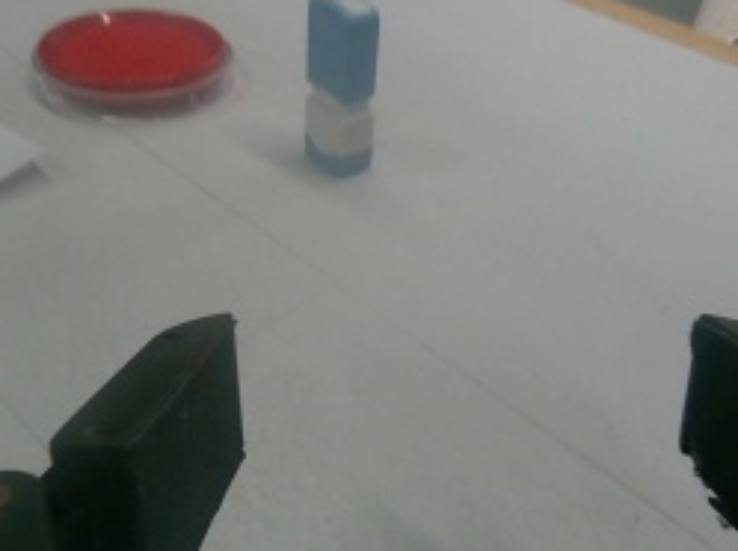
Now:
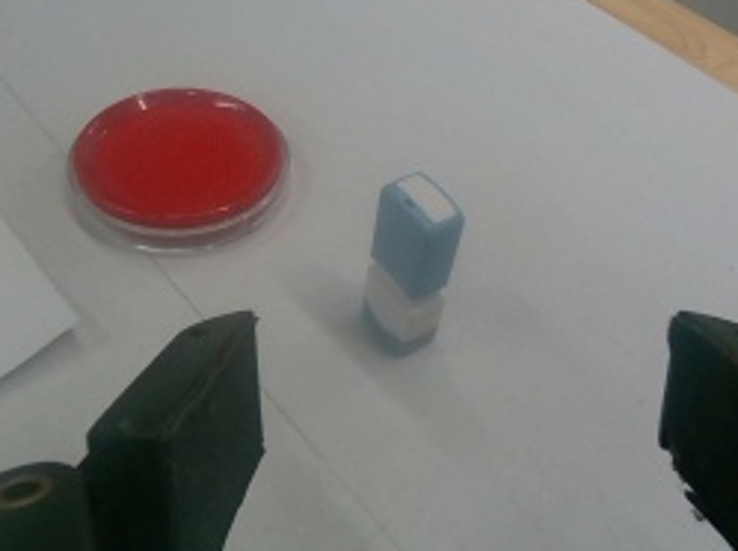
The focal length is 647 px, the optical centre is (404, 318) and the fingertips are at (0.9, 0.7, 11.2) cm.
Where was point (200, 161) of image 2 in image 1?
[152, 52]
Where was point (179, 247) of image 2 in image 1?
[138, 115]
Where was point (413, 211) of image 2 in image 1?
[334, 5]
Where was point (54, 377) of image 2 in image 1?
[23, 203]
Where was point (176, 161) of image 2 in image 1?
[131, 52]
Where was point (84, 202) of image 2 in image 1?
[47, 82]
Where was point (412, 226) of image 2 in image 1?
[337, 20]
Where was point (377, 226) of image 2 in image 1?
[309, 40]
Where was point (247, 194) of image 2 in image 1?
[196, 70]
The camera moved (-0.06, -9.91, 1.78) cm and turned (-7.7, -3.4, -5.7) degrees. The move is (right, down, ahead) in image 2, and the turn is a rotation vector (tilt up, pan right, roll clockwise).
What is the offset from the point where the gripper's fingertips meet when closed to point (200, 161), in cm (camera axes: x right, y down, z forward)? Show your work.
In image 1: (152, 52)
Lens distortion: small
Corrected for the turn = (152, 52) rotated by (7.7, 3.4, 5.7) degrees = (213, -73)
Shift in y = -73 - 161 = -234 px
Pixels from centre = -73 - 318 = -391 px
Depth = (focal length × move down - pixels from centre × move ahead) / shift = (647 × (-9.91) - (-391) × 1.78) / (-234) = (-6411.77 - (-695.98)) / (-234) = -5715.79 / (-234) = 24.4 cm
Right of the camera = (x - centre x) × depth / focal length = (200 - 404) × 24.4 / 647 = -7.7 cm
Down from the camera = (y - centre y) × depth / focal length = (161 - 318) × 24.4 / 647 = -5.9 cm
Offset = (right, down, depth) - fingertips = (-7.7, -5.9, 24.4) - (0.9, 0.7, 11.2) = (-8.6, -6.6, 13.2) cm
If I closed now, would that point be between the fingertips? no
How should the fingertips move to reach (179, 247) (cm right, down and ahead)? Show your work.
In image 1: (138, 115)
Lens distortion: small
Corrected for the turn = (138, 115) rotated by (7.7, 3.4, 5.7) degrees = (195, -4)
Shift in y = -4 - 247 = -251 px
Pixels from centre = -4 - 318 = -322 px
Depth = (focal length × move down - pixels from centre × move ahead) / shift = (647 × (-9.91) - (-322) × 1.78) / (-251) = (-6411.77 - (-573.16)) / (-251) = -5838.61 / (-251) = 23.3 cm
Right of the camera = (x - centre x) × depth / focal length = (179 - 404) × 23.3 / 647 = -8.1 cm
Down from the camera = (y - centre y) × depth / focal length = (247 - 318) × 23.3 / 647 = -2.6 cm
Offset = (right, down, depth) - fingertips = (-8.1, -2.6, 23.3) - (0.9, 0.7, 11.2) = (-9.0, -3.3, 12.1) cm
If I closed now, would that point be between the fingertips? no
